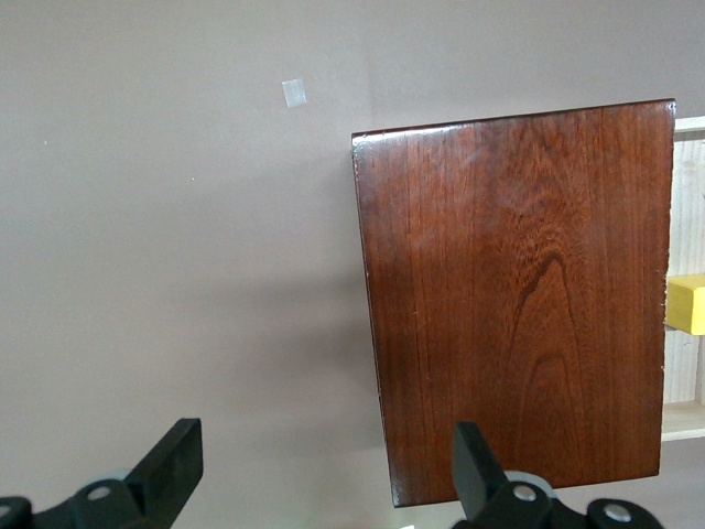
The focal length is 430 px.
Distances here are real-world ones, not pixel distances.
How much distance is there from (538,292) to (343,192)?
278mm

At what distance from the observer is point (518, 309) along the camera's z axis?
36.5cm

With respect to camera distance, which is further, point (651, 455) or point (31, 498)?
point (31, 498)

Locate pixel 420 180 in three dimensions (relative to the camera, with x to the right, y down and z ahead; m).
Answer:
(0.051, -0.071, 0.339)

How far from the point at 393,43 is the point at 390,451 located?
45.5 centimetres

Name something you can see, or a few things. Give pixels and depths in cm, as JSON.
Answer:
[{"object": "box", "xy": [518, 299], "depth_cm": 36.3}]

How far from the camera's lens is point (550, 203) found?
0.346 meters

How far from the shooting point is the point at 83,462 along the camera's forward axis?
616 mm

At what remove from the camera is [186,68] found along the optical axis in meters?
0.510

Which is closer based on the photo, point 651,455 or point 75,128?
point 651,455

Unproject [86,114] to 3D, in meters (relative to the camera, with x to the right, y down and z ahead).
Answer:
(-0.330, -0.190, 0.518)

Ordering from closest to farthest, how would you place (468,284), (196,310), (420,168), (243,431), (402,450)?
(420,168) < (468,284) < (402,450) < (196,310) < (243,431)

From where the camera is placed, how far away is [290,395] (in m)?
0.602

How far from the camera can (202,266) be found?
1.841 feet

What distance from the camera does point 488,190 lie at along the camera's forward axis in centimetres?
34.2

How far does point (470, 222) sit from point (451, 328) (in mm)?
93

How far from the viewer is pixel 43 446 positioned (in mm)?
609

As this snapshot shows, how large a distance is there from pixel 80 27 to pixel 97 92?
0.072 metres
